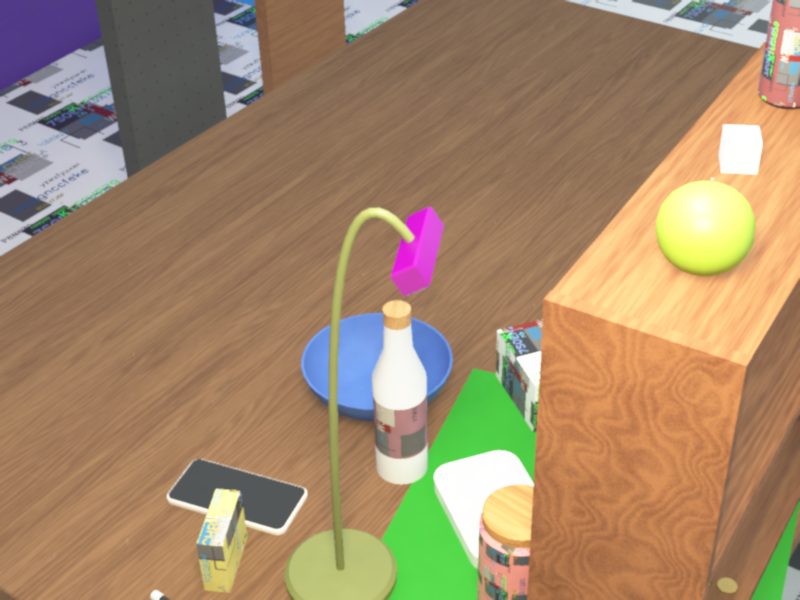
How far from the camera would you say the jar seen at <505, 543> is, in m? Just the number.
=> 1.17
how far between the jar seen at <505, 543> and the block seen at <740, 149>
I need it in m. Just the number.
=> 0.42
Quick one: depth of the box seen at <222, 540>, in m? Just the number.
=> 1.27
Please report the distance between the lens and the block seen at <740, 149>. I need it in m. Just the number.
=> 1.05
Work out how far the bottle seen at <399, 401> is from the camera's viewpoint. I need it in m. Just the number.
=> 1.35
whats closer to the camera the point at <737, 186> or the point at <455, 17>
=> point at <737, 186>
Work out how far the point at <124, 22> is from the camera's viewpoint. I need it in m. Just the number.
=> 2.16
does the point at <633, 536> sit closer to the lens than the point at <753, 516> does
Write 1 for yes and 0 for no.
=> 1
